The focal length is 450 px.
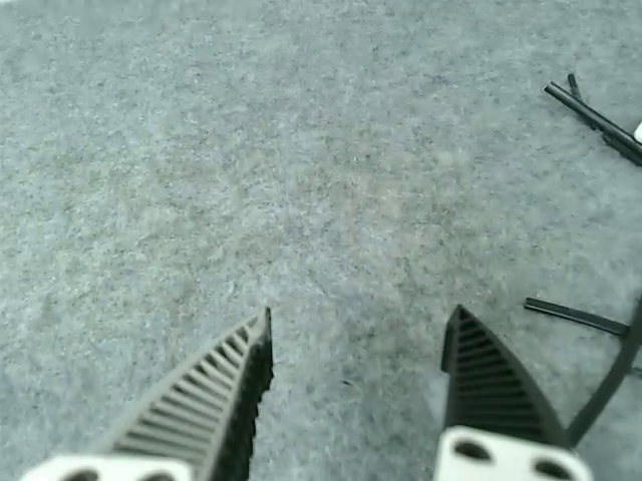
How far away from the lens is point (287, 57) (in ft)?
0.953

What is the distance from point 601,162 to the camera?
22.1cm

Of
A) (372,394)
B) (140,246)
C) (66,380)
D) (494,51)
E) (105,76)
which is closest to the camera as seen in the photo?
(372,394)

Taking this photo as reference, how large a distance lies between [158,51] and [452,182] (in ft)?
0.723

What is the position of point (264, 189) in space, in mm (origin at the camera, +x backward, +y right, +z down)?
(-241, -29, -27)

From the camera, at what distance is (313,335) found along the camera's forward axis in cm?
19.9

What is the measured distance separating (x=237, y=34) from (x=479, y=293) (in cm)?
23.4

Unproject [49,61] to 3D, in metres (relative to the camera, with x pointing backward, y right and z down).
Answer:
(-0.326, -0.194, -0.129)

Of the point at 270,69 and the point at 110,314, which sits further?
the point at 270,69

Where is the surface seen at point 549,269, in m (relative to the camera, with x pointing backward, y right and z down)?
(-0.199, 0.101, 0.012)

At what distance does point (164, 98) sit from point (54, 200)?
90mm

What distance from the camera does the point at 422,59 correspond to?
27.3 cm

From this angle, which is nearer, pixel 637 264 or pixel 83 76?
pixel 637 264

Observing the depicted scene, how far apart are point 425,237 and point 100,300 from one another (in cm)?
16.0

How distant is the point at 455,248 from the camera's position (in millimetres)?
210

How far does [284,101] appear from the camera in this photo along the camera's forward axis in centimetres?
27.1

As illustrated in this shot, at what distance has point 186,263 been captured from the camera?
226mm

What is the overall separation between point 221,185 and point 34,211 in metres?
0.108

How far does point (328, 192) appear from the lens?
23.4 cm

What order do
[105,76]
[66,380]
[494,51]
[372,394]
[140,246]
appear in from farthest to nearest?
[105,76] → [494,51] → [140,246] → [66,380] → [372,394]

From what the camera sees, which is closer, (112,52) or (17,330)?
(17,330)

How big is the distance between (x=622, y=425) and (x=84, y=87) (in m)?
0.348

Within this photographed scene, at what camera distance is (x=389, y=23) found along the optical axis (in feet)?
0.961
